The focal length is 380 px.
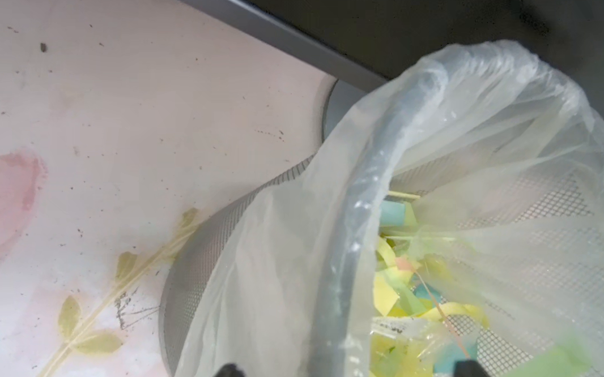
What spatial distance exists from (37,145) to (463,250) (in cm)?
31.3

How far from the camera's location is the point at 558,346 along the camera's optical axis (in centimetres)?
22.2

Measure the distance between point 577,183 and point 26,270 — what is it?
1.164 ft

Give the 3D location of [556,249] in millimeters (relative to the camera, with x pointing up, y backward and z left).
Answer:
(-35, -219, -157)

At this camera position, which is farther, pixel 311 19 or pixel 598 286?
pixel 598 286

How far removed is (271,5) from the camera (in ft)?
0.542

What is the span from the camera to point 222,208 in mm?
359

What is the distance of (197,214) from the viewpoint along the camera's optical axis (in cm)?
34.8

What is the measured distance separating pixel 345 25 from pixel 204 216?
0.226 metres

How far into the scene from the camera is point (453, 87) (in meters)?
0.129

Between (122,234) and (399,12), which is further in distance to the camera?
(122,234)

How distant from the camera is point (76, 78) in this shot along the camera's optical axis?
0.317 m

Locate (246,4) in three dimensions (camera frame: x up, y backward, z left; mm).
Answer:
(74, -164, 23)

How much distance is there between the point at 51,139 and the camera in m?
0.305

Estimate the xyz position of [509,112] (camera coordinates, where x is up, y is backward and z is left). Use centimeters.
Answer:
(3.6, -18.0, -10.6)

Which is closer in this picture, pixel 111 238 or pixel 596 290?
pixel 596 290

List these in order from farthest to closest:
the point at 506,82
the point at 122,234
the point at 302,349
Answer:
the point at 122,234 → the point at 506,82 → the point at 302,349

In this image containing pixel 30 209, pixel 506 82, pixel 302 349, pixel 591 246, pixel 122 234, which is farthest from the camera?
pixel 122 234

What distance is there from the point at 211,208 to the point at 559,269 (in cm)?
27.5

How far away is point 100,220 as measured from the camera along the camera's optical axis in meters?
0.312

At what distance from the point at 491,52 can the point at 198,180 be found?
0.894ft

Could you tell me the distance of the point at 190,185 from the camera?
13.70 inches

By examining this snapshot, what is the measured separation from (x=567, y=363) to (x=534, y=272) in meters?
0.052
